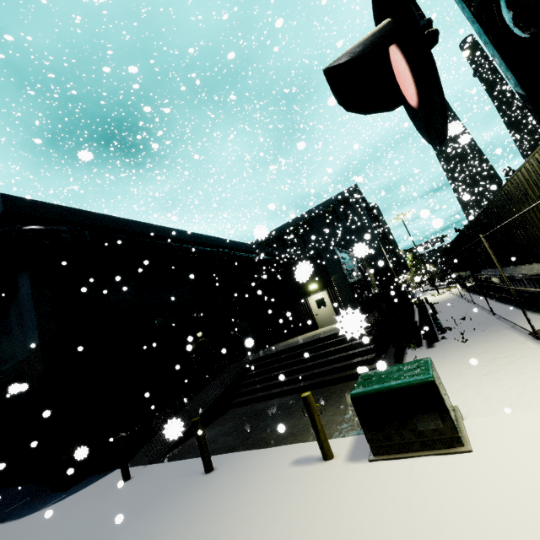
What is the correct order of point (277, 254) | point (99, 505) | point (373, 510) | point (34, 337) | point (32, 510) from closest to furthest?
1. point (373, 510)
2. point (99, 505)
3. point (32, 510)
4. point (34, 337)
5. point (277, 254)

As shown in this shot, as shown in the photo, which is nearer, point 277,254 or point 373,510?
point 373,510

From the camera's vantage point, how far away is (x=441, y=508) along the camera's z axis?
3.06 meters

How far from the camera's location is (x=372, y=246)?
32781 millimetres

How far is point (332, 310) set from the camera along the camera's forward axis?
19.1 metres

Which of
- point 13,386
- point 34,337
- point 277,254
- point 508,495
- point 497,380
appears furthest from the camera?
point 277,254

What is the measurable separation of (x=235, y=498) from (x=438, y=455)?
3.44m

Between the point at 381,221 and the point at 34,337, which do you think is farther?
the point at 381,221

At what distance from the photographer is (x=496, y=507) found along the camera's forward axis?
283cm

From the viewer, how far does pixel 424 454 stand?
4027 mm

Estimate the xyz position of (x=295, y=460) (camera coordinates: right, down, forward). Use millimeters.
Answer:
(507, 3752, 5324)

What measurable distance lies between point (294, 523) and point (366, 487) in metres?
1.12

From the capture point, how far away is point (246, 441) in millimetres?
7414

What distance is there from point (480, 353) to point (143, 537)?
9216 mm

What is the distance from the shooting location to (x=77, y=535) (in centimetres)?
554

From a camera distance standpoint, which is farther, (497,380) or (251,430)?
(251,430)

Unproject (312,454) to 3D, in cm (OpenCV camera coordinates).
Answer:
(84, 363, 531)

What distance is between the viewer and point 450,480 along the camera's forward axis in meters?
3.41

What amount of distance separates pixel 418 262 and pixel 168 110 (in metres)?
71.4

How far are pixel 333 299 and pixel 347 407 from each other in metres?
12.1

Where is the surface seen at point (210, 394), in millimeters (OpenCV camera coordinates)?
(-2670, 5585, 12117)

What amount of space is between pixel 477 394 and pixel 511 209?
5697 mm

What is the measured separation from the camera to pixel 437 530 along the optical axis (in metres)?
2.82
